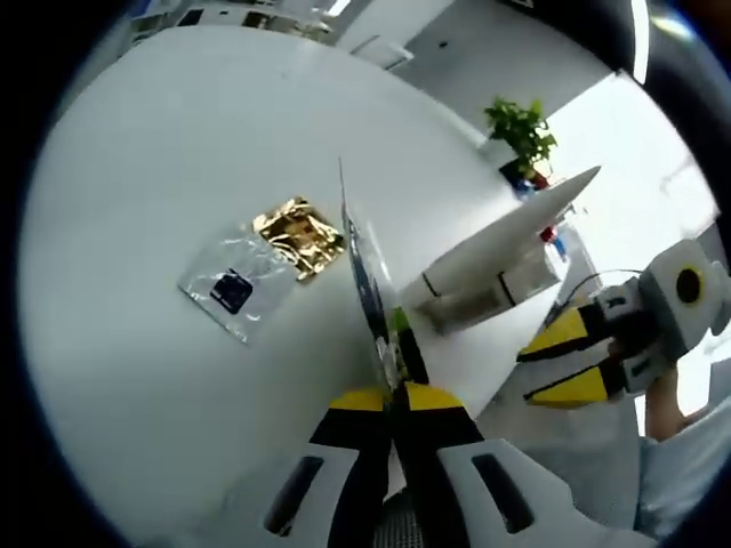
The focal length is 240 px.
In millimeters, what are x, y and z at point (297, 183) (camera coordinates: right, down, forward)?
(-83, -89, 197)

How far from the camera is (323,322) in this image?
0.509 ft

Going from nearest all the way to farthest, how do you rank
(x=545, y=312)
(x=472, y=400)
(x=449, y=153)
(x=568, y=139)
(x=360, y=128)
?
(x=472, y=400) < (x=360, y=128) < (x=545, y=312) < (x=449, y=153) < (x=568, y=139)

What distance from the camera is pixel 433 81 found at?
2.03 m

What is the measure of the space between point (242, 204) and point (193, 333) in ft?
0.34

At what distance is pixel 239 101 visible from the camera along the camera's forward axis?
0.20 m

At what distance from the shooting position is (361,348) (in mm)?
164

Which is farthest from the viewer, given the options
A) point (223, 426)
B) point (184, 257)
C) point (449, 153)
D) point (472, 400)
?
point (449, 153)

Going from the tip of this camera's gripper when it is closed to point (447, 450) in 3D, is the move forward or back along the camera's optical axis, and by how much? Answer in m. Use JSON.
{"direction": "back", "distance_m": 0.070}

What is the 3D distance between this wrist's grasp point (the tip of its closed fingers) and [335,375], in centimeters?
3.9

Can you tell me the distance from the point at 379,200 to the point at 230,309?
0.19 meters

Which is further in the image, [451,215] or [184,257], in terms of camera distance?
[451,215]

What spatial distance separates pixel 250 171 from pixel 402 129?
1.205ft

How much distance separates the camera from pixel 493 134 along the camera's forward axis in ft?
2.42

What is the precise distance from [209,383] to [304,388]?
0.06m

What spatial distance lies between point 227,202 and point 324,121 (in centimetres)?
20.9

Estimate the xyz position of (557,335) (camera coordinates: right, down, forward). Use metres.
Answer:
(0.095, 0.031, 0.110)

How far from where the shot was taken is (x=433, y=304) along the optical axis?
20.4 cm

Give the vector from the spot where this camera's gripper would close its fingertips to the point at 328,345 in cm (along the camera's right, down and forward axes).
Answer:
(-3.7, -0.8, 2.6)

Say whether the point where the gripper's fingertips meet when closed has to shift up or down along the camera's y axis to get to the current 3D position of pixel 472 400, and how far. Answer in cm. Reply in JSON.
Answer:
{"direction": "down", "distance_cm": 6.5}

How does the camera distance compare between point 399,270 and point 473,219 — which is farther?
point 473,219

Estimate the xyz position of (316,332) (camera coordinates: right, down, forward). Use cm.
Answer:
(-4.6, 3.4, 14.9)

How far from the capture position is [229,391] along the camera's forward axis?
0.10 metres

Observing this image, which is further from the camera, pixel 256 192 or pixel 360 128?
pixel 360 128

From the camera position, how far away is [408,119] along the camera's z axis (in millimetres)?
497

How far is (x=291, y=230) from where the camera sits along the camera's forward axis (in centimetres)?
17.2

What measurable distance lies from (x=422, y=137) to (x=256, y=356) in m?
0.53
